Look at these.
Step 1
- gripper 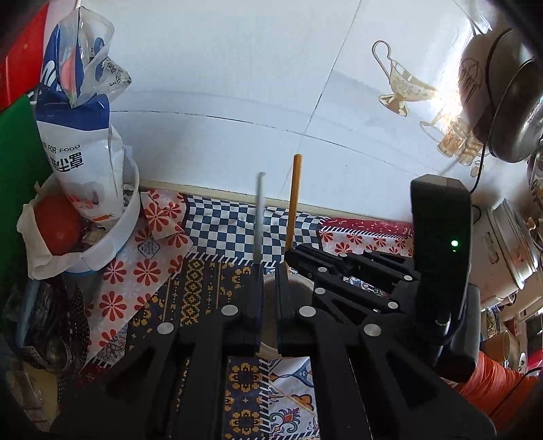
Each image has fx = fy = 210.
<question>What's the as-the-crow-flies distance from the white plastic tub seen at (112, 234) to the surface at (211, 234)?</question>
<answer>166 millimetres</answer>
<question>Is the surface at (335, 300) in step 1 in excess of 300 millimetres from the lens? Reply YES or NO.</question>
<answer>NO</answer>
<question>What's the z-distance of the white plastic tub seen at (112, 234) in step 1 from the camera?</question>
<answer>179 millimetres</answer>
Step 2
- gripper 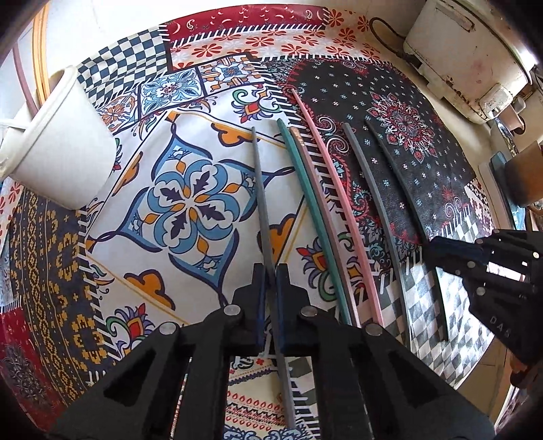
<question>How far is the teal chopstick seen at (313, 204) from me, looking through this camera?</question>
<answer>143 millimetres</answer>
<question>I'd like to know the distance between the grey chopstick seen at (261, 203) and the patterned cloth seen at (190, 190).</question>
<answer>52 millimetres</answer>
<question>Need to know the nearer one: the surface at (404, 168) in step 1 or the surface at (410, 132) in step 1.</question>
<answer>the surface at (410, 132) in step 1</answer>
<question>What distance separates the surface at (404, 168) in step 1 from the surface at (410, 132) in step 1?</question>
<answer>72 millimetres</answer>
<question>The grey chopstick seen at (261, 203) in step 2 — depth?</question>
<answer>140 millimetres</answer>
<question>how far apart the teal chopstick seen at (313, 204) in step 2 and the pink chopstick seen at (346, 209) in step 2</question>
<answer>25 millimetres</answer>
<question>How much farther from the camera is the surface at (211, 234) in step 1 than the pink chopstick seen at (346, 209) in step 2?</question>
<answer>184 millimetres</answer>
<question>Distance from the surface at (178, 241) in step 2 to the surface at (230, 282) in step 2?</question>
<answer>44 millimetres</answer>
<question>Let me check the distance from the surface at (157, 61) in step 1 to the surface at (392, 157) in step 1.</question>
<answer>350 millimetres</answer>
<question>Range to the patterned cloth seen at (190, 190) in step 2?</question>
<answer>139 millimetres</answer>
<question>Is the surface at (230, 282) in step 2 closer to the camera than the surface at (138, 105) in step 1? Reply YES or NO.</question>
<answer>YES</answer>
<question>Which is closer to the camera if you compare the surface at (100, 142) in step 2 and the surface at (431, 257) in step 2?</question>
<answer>the surface at (100, 142) in step 2</answer>
